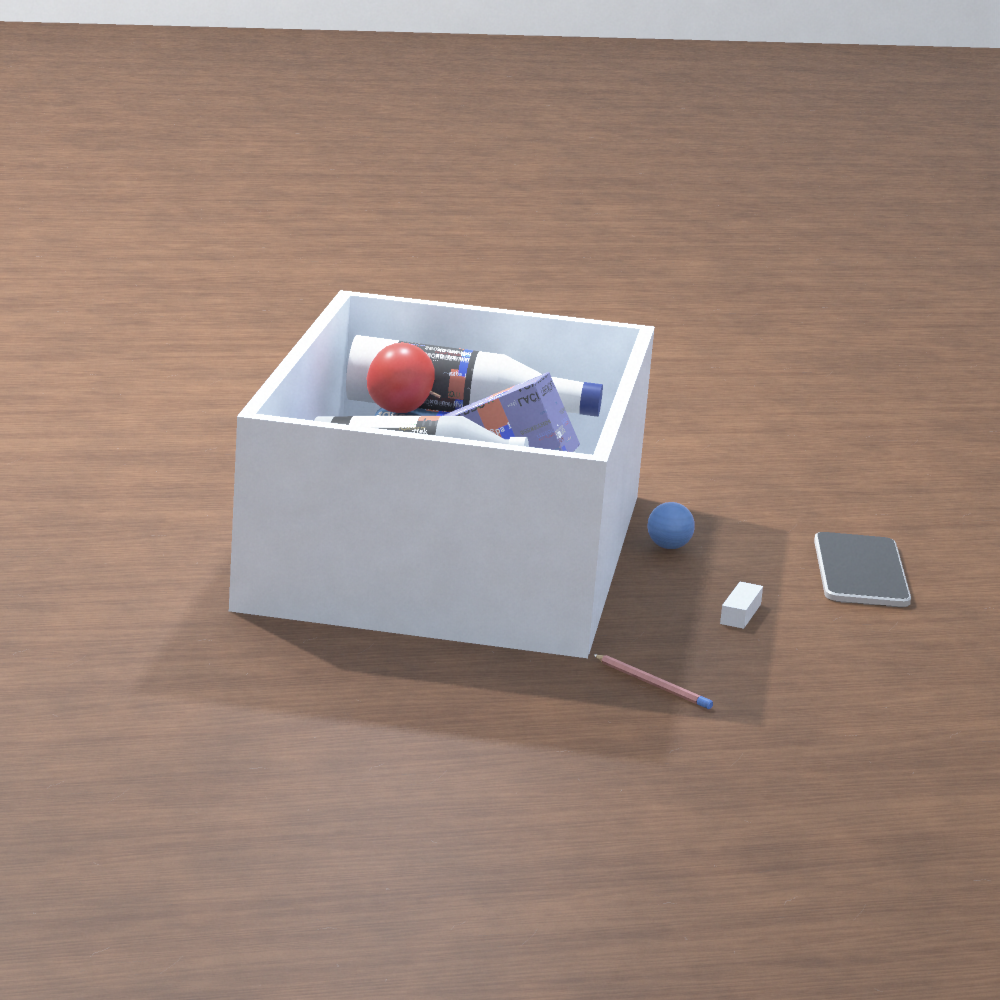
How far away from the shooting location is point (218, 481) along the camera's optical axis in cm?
242.7

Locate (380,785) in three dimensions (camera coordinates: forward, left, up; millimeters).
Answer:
(1859, 86, -205)

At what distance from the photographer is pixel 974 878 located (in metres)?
1.794

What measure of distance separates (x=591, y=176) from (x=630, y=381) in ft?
5.072

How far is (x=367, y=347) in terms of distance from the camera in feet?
7.755

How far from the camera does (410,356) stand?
2.297 m

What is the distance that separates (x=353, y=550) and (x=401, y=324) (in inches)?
15.66

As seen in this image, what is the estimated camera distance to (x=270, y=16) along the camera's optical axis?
4.671 meters

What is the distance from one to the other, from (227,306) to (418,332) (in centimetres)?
59.0

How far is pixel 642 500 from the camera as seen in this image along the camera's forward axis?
2.468m

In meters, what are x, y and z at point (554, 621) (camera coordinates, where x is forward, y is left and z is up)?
(2.096, -0.044, -0.099)

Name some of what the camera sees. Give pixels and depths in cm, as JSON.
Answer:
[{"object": "pencil", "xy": [655, 681], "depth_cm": 205.7}, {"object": "ball", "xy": [671, 525], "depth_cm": 232.6}]

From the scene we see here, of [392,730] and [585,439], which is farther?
[585,439]

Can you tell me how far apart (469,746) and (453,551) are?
0.214 meters

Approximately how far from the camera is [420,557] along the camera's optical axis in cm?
209.5

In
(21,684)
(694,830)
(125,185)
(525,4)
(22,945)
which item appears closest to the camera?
(22,945)

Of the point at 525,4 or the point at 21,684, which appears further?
the point at 525,4

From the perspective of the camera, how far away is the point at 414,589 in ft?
6.908
